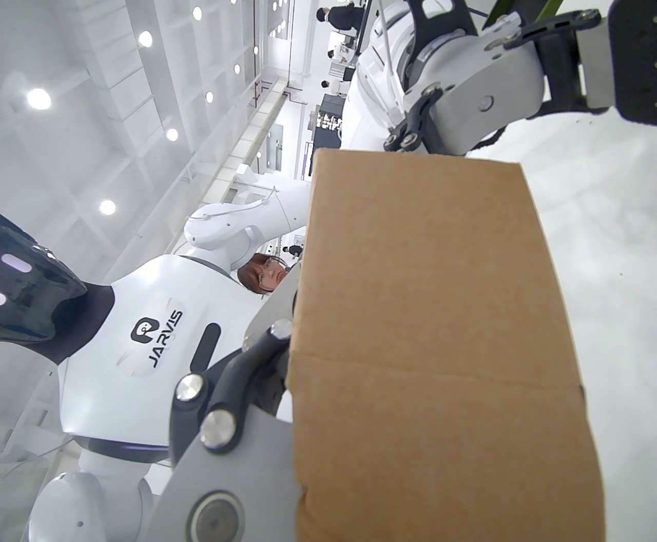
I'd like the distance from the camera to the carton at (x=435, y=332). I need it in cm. Maybe 5.7 centimeters.
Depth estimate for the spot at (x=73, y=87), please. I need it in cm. About 303.6 centimeters from the camera.
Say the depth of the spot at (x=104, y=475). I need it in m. Close to 0.276 meters.
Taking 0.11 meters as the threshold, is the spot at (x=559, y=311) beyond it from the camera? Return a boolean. False
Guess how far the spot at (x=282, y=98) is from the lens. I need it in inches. That's 246.0 inches.
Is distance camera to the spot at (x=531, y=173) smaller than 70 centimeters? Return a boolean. True
